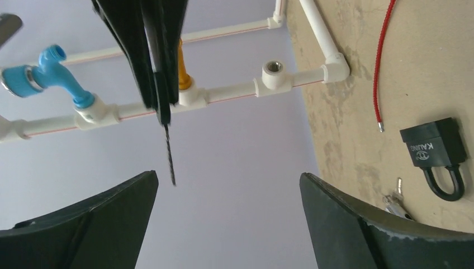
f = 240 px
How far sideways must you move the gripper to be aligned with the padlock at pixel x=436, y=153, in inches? My estimate is 8.4 inches to the right.
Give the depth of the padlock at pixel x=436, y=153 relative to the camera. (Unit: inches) Estimated at 9.8 inches.
